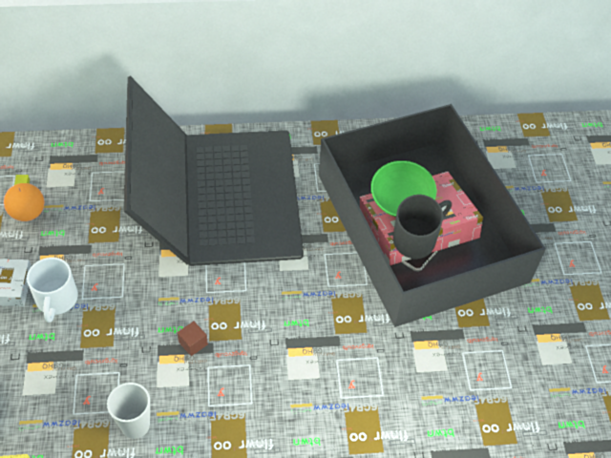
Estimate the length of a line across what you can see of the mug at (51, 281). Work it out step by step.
Physical size: about 10.7 cm
Endpoints: (42, 259), (63, 311)
Apparent size = sqrt((63 - 42)^2 + (311 - 259)^2) = 56 px
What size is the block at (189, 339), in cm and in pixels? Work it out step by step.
Physical size: about 4.9 cm
Endpoints: (181, 346), (203, 330)
Apparent size = sqrt((203 - 181)^2 + (346 - 330)^2) = 27 px
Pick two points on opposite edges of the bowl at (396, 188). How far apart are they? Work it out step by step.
Physical size: about 12.2 cm
Endpoints: (375, 198), (429, 173)
Apparent size = sqrt((429 - 375)^2 + (198 - 173)^2) = 60 px
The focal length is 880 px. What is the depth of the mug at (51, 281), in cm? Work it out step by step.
Distance = focal length * physical size / apparent size = 880 * 10.7 / 56 = 168.1 cm
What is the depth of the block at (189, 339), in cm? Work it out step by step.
Distance = focal length * physical size / apparent size = 880 * 4.9 / 27 = 159.7 cm
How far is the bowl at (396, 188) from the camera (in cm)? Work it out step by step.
Distance = focal length * physical size / apparent size = 880 * 12.2 / 60 = 178.9 cm
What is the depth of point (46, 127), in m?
2.040
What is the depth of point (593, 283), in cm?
176.7
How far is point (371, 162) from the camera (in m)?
1.929
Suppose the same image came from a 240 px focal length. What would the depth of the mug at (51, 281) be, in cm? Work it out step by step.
Distance = focal length * physical size / apparent size = 240 * 10.7 / 56 = 45.9 cm
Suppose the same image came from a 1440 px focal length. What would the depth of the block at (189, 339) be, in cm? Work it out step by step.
Distance = focal length * physical size / apparent size = 1440 * 4.9 / 27 = 261.3 cm
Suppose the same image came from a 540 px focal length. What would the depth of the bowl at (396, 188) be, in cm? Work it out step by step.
Distance = focal length * physical size / apparent size = 540 * 12.2 / 60 = 109.8 cm
